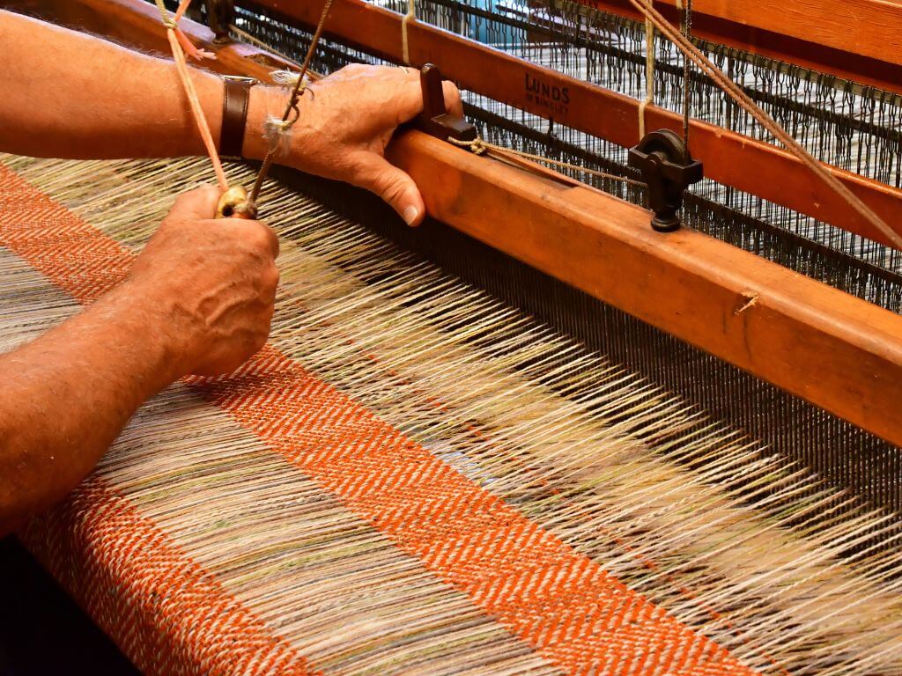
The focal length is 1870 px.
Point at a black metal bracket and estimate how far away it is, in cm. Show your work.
Position in the image: (666, 175)
Opposite edges: (661, 129), (671, 231)
Size in the image = sqrt((671 - 661)**2 + (231 - 129)**2) = 102 px
Physical size ~ 6.7 cm
Distance from the camera = focal length * physical size / size in the image = 1870 * 6.7 / 102 = 122.8 cm
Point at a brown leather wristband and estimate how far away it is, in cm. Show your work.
Position in the image: (234, 115)
Opposite edges: (230, 158), (238, 77)
Size in the image = sqrt((238 - 230)**2 + (158 - 77)**2) = 81 px
Physical size ~ 6.5 cm
Distance from the camera = focal length * physical size / size in the image = 1870 * 6.5 / 81 = 150.1 cm
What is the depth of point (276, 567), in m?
1.142
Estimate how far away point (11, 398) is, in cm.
116.8
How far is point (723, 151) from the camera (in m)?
1.570
